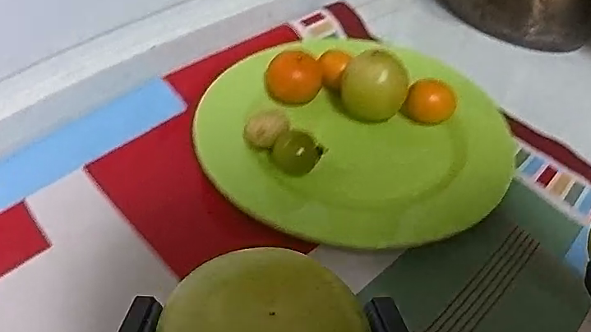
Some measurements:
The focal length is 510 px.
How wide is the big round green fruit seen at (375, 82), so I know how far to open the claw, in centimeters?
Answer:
About 4.6 cm.
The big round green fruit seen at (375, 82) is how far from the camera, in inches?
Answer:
About 13.0 in.
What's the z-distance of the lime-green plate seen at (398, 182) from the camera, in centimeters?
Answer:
About 31.6 cm.
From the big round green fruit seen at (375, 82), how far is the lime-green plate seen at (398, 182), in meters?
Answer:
About 0.070 m.
